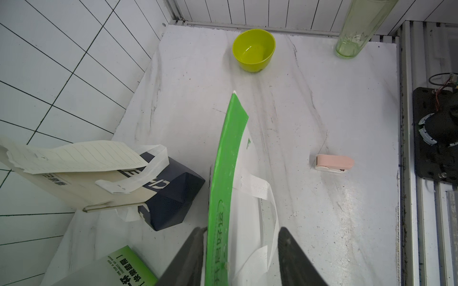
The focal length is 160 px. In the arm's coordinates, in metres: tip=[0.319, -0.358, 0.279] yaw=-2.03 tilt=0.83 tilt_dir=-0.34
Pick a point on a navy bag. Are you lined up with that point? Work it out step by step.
Navy bag: pixel (171, 196)
Where the gripper would land if lowered vertically: (254, 215)
Error right in the image ≈ -0.126 m
Error up in the image ≈ 0.031 m
Image right, in the arm's axes = (cos(yaw), sin(yaw)) = (cos(-2.03), sin(-2.03)) = (-0.443, -0.896)
Image up, in the arm's axes = (-sin(yaw), cos(yaw)) = (0.896, -0.443)
Move = error right × image right + error up × image up = -0.126 × (-0.443, -0.896) + 0.031 × (0.896, -0.443) = (0.084, 0.099) m
Target = tip + move = (0.319, -0.358) + (0.084, 0.099) = (0.403, -0.259) m
Length of the move = √(0.084² + 0.099²) = 0.130 m
Lined up (within 0.02 m)? 0.130 ≥ 0.02, so no
